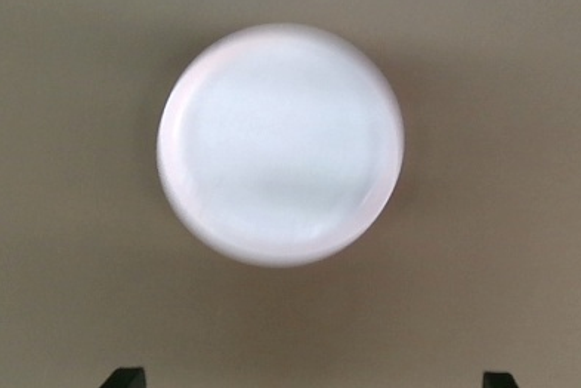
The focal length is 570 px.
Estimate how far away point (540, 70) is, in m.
0.45
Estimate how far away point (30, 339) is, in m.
0.49
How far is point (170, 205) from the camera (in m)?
0.47
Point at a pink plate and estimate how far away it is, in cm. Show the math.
Location: (280, 144)
Opposite edges: (157, 145), (404, 145)
Span in the image = 404 - 157 = 247 px
Real span: about 18.8 cm
Depth = focal length * real span / span in the image = 570 * 18.8 / 247 = 43.4 cm
